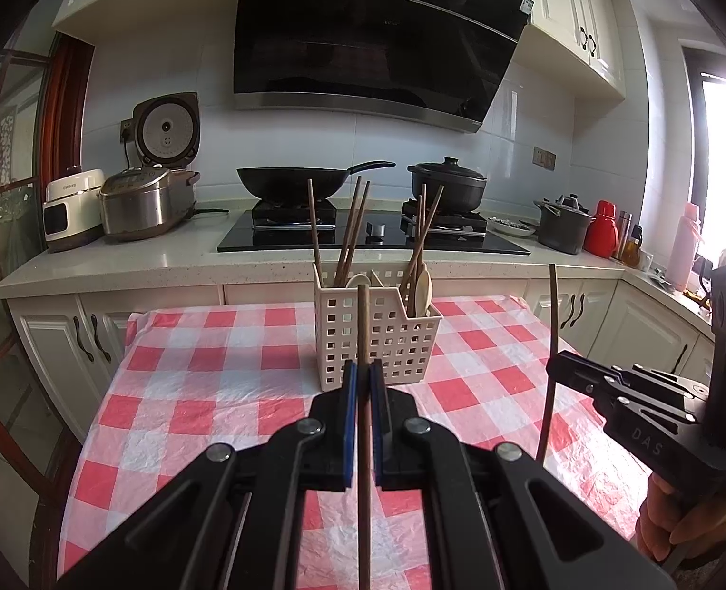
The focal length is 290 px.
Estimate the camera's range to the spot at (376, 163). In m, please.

0.855 meters

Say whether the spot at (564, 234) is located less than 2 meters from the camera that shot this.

Yes

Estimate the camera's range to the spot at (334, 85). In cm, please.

75.9 centimeters

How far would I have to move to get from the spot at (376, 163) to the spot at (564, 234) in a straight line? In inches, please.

26.8 inches

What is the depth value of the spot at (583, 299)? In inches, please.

32.3 inches

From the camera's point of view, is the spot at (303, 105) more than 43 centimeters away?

Yes

